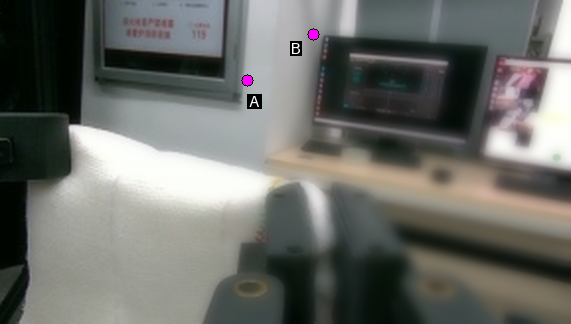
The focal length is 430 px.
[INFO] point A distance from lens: 1.42 m
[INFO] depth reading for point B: 1.65 m
